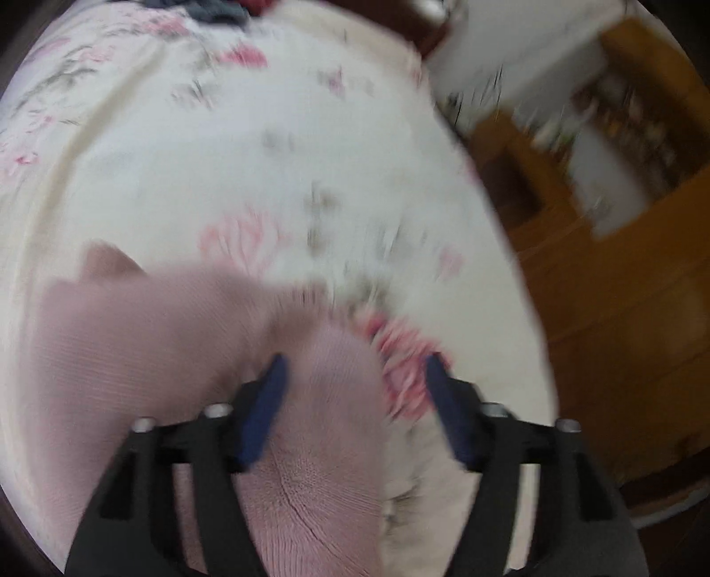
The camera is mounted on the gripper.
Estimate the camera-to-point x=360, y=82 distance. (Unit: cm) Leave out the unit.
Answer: 49.7
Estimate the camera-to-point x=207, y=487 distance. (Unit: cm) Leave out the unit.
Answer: 4.6
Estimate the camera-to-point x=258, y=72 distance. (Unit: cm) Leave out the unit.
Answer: 32.8
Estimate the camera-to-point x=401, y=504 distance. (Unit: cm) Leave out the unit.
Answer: 17.8
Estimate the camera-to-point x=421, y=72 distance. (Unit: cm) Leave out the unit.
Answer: 86.3
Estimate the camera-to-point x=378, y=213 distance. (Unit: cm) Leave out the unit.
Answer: 30.8
